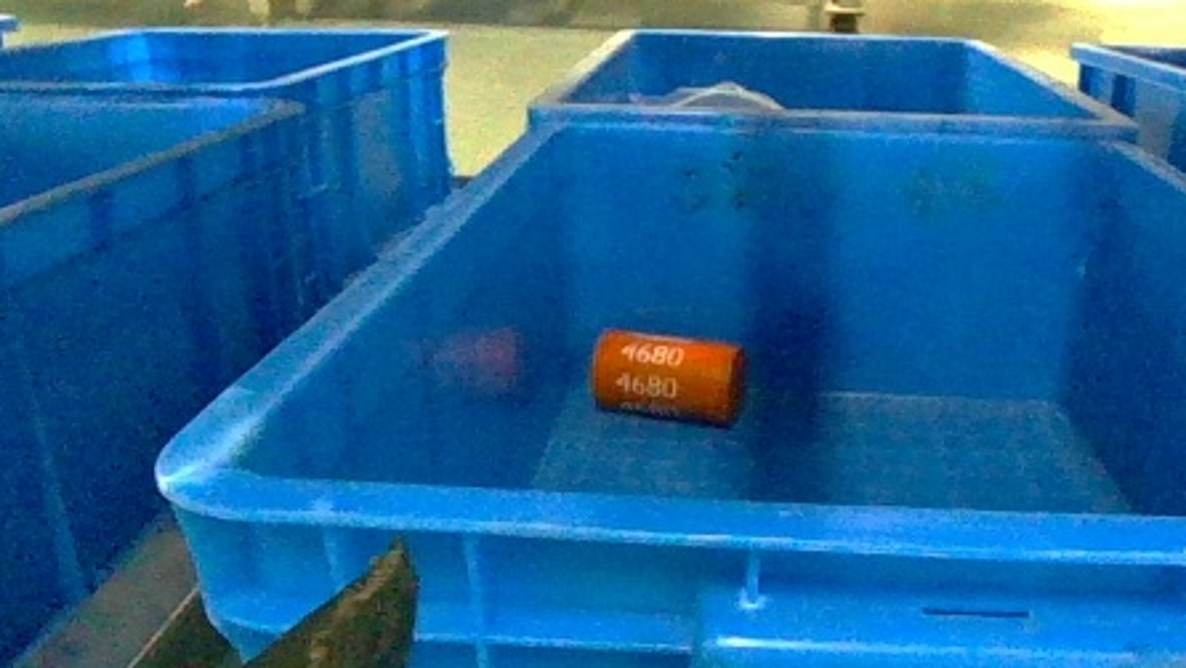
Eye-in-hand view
The small orange plastic cap length?
A. 0.041 metres B. 0.059 metres C. 0.086 metres
C

the small orange plastic cap, width
A. 0.020 metres B. 0.031 metres C. 0.047 metres D. 0.013 metres
C

